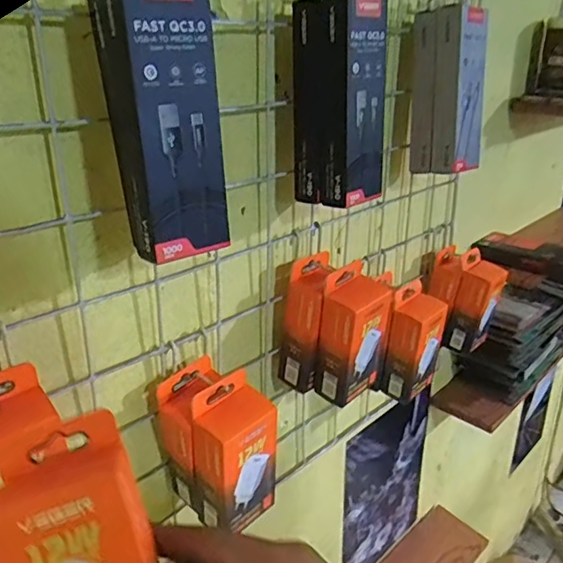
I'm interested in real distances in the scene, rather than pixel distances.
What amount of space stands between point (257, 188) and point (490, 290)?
0.353 meters

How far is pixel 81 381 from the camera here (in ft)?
1.265

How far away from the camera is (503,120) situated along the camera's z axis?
790mm

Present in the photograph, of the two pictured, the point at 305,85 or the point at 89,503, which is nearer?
the point at 89,503

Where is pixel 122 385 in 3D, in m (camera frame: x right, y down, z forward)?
(-0.121, 0.079, 0.416)

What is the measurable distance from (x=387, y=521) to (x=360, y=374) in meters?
0.464

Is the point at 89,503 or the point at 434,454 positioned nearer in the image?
the point at 89,503

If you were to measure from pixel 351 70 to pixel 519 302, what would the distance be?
53.5 centimetres

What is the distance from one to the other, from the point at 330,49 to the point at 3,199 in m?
0.244

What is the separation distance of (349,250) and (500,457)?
95.3 centimetres

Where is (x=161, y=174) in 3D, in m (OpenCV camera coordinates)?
(-0.066, -0.059, 0.298)

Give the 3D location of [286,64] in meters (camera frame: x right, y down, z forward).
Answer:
(0.004, -0.171, 0.426)

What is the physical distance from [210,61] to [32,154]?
121mm

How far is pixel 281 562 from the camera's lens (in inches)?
9.70

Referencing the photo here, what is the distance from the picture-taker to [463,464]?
1.334 metres

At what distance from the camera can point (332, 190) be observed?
0.428 m

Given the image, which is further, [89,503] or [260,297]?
[260,297]

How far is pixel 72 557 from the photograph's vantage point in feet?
0.726

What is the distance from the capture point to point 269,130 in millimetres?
447

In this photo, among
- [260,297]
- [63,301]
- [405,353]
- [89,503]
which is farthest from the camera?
[405,353]

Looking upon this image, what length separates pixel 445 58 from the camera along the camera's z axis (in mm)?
515

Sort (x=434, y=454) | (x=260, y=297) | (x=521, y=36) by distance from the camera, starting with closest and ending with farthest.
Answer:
(x=260, y=297) < (x=521, y=36) < (x=434, y=454)

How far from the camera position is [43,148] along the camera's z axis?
0.326m
